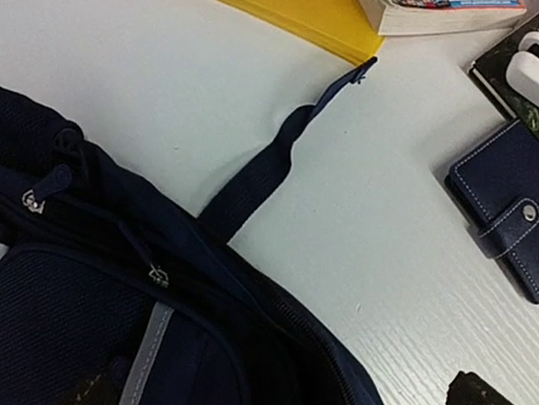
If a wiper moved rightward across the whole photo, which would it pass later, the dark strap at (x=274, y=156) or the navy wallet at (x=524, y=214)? The navy wallet.
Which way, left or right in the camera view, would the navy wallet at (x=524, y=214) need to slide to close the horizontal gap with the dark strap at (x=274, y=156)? Left.
